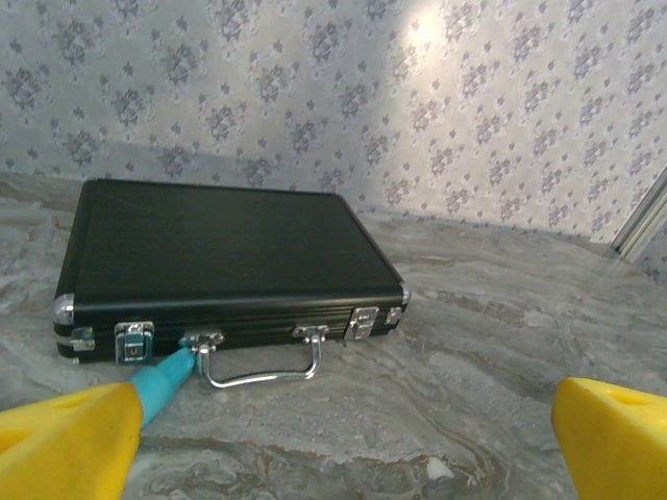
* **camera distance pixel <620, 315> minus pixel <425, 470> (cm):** 27.8
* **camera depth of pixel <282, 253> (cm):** 39.7
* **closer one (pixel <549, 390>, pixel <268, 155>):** pixel <549, 390>
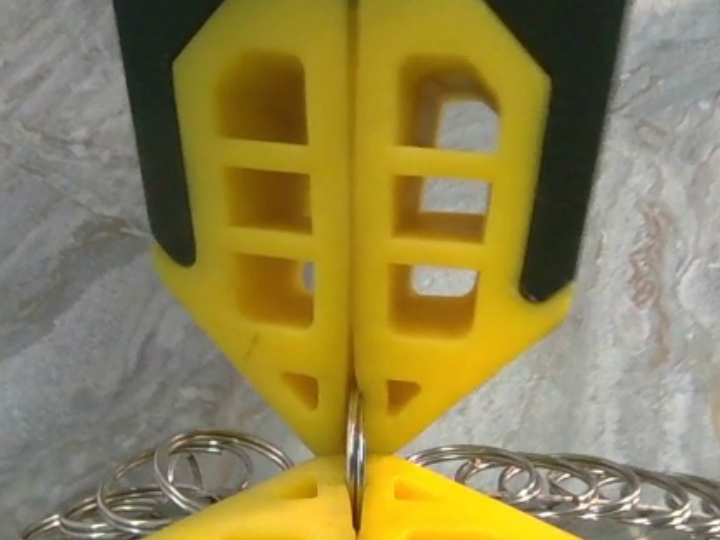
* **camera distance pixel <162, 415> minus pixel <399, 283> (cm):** 20.2
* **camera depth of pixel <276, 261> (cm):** 9.0
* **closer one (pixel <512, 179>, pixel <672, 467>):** pixel <512, 179>
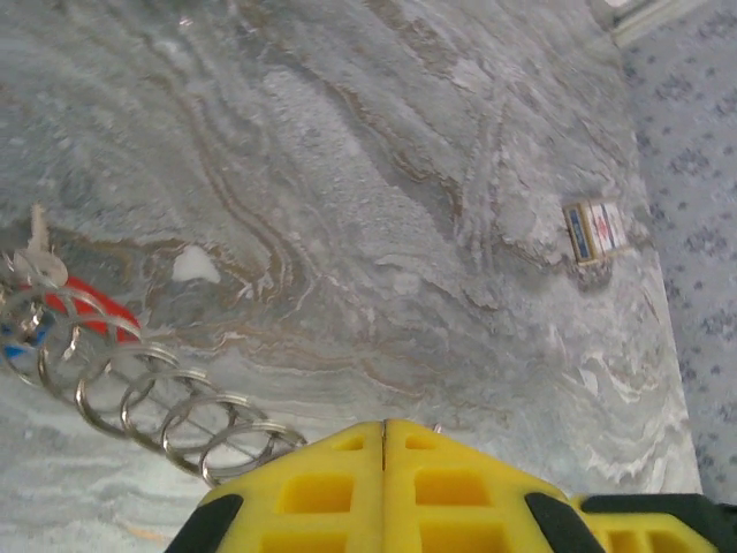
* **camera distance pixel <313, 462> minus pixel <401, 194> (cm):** -23.2
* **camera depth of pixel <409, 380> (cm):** 28.0
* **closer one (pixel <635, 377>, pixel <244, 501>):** pixel <244, 501>
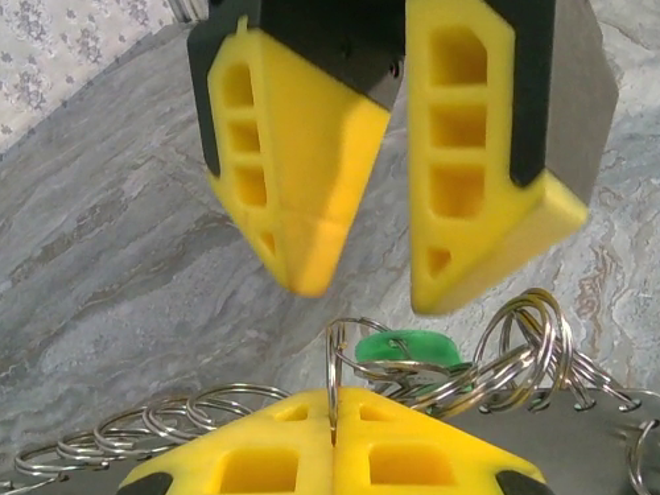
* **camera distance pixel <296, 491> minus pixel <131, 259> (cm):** -33.9
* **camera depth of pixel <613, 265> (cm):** 28.8
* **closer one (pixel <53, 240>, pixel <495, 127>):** pixel <495, 127>
